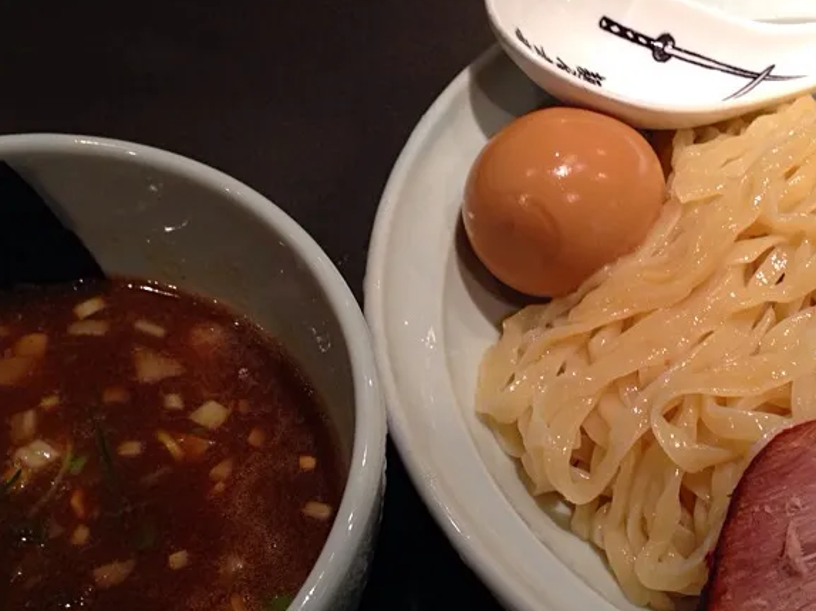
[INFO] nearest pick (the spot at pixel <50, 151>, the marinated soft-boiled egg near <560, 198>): spot at pixel <50, 151>
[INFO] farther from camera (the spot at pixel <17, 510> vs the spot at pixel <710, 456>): spot at pixel <710, 456>
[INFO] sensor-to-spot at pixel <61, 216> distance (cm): 29.4
